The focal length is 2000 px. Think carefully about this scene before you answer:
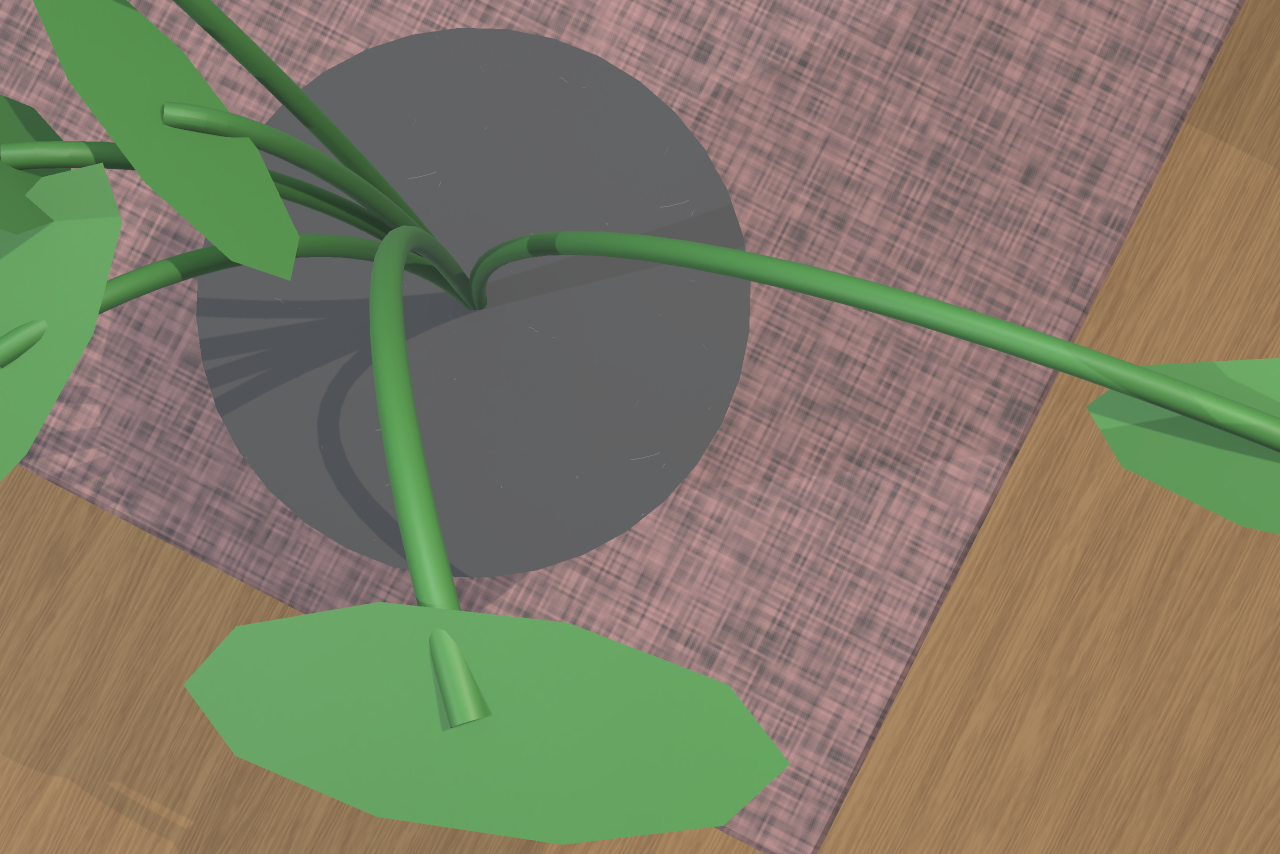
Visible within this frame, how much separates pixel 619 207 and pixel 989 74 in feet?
0.571

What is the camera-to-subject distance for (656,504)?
0.474m

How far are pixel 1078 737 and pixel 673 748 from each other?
1048 mm

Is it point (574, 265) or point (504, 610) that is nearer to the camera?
point (574, 265)

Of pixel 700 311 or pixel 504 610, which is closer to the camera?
pixel 700 311

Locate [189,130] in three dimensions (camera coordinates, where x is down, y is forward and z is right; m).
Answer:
(-0.044, 0.296, -0.067)

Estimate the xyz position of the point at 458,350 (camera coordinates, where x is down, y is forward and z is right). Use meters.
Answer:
(-0.018, 0.477, -0.043)

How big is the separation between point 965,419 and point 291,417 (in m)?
0.216

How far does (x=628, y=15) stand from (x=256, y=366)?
19.0 cm

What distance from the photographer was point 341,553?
1.942 ft

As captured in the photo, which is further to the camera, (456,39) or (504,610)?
(504,610)

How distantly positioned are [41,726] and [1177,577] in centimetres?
68.4

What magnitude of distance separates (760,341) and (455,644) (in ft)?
1.345

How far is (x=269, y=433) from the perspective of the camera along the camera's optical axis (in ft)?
1.559

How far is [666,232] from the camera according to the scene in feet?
1.571

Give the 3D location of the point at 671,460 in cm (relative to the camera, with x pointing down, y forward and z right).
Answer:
(0.8, 47.4, 0.7)

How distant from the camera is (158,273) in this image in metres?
0.298

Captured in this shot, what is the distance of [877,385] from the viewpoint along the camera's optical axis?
59.6cm

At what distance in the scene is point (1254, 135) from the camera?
3.997ft

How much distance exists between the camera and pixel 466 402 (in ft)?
1.561

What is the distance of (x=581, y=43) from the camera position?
0.604 m
